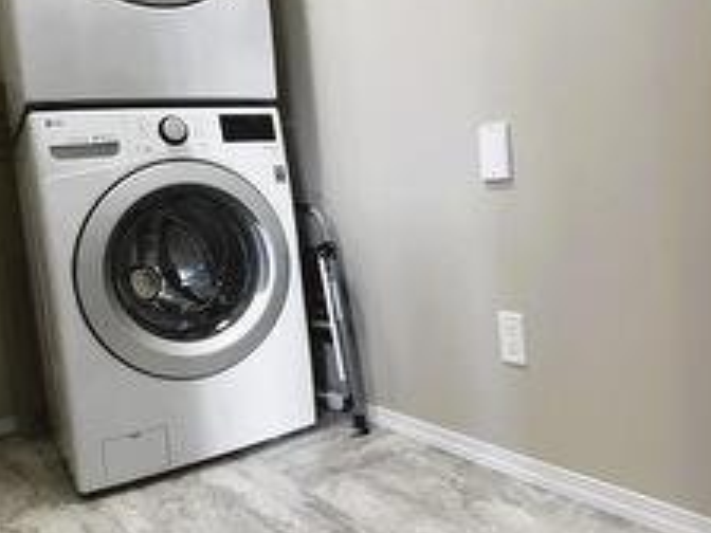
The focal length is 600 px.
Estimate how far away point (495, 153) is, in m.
1.143
